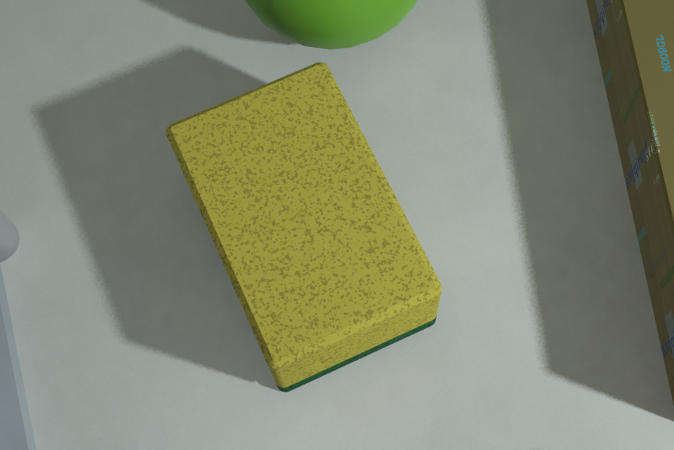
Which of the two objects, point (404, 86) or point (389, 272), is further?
point (404, 86)

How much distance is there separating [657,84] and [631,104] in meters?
0.013

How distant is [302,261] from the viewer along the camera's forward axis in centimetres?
30.2

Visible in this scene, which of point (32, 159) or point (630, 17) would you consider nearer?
point (630, 17)

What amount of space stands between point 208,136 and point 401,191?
7.1 centimetres

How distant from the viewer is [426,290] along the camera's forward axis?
297mm

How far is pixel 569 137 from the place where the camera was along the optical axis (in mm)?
353

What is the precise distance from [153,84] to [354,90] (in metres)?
0.072

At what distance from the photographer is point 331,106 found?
1.048 ft

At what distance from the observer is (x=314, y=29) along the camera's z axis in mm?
333

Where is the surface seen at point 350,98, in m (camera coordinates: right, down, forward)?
(0.005, -0.044, 0.361)

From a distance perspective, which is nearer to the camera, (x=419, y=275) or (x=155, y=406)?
(x=419, y=275)

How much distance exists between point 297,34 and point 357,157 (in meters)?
0.052

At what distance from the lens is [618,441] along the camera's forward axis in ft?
1.038

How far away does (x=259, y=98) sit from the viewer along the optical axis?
1.055 ft

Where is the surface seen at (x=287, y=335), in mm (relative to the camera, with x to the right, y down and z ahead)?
(-14, 32, 294)

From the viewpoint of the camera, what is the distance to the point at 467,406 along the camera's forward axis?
0.322m
